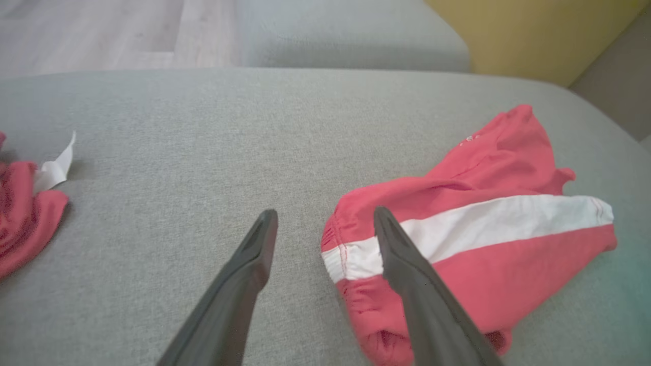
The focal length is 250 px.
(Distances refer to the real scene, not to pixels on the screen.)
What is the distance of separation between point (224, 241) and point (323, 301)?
8.3cm

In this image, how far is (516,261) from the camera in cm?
17.1

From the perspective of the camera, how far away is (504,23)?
593 millimetres

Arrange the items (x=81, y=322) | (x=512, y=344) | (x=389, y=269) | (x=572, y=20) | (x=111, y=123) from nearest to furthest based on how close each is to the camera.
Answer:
(x=389, y=269), (x=81, y=322), (x=512, y=344), (x=111, y=123), (x=572, y=20)

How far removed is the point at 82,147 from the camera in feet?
0.69

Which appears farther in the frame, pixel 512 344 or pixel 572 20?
pixel 572 20

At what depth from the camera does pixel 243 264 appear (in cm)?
7.9

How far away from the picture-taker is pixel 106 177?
0.639ft

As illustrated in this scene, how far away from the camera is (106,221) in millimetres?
175

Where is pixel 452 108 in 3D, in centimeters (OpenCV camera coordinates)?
(17.5, -11.9, 33.9)

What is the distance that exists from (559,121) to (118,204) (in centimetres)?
59.0

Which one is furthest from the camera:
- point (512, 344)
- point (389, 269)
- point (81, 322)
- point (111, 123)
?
point (111, 123)

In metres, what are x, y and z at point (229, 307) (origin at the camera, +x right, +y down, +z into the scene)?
(-0.026, 0.031, 0.066)

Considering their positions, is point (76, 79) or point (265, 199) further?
point (76, 79)

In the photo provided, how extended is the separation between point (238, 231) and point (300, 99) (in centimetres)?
18.2

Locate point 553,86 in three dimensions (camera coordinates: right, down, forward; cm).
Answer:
(50.6, -23.9, 52.7)

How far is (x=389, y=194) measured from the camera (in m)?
0.16

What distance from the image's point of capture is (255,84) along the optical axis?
12.07 inches

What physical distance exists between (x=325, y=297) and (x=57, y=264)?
180 millimetres

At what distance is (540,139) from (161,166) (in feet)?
1.33

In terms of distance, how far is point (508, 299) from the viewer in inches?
5.90

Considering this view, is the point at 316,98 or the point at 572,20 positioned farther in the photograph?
the point at 572,20

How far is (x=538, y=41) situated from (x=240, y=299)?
2.698 ft
